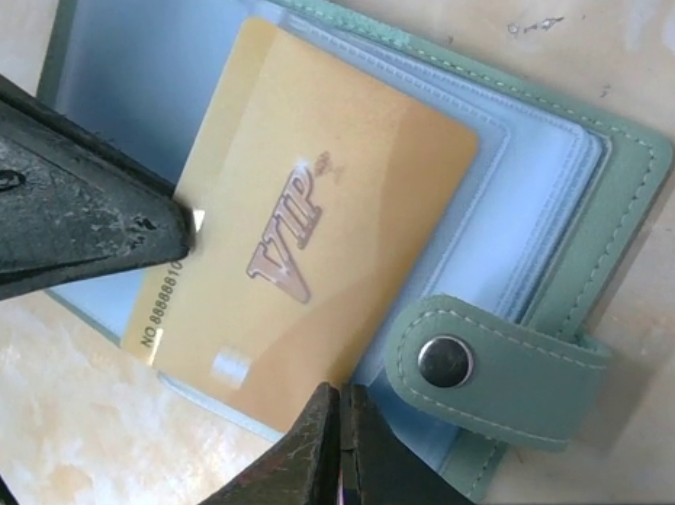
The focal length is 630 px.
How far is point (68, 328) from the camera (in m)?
0.21
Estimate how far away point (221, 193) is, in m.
0.14
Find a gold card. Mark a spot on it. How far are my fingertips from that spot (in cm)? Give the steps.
Where the fingertips would meet: pixel (345, 395), depth ≈ 14.9 cm
Gold card: pixel (328, 163), depth ≈ 13.5 cm
Ahead = object depth - fingertip depth = 13.5 - 14.9 = -1.4 cm
Right of the fingertips ≈ -0.3 cm
Down from the fingertips ≈ -5.2 cm
Distance = √(ahead² + right² + down²) = √((-1.4)² + (-0.3)² + (-5.2)²) = 5.4 cm
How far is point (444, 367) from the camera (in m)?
0.11
